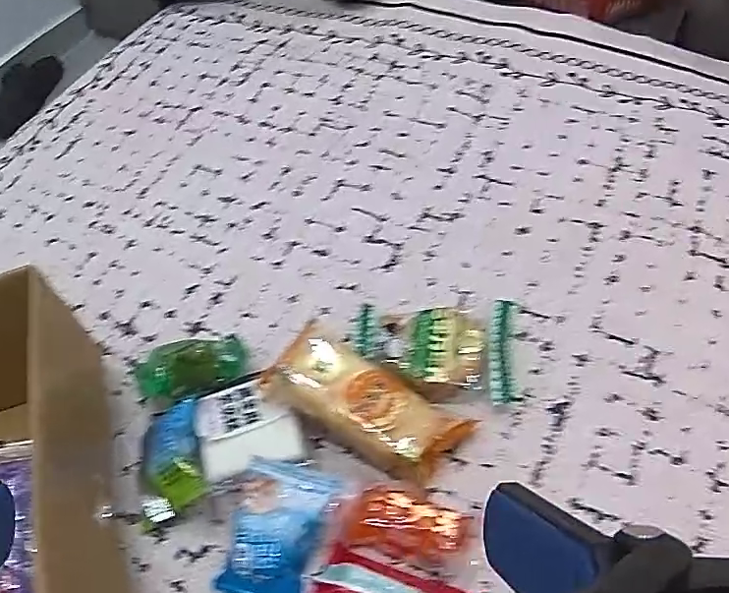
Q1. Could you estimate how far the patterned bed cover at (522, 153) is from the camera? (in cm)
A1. 48.7 centimeters

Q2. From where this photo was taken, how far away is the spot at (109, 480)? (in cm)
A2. 32.4 centimeters

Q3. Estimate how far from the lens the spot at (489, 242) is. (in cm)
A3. 43.7 centimeters

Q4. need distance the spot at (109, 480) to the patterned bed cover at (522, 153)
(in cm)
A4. 33.5 centimeters

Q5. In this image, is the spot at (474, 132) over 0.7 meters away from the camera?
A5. no

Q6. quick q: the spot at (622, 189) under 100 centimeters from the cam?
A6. yes

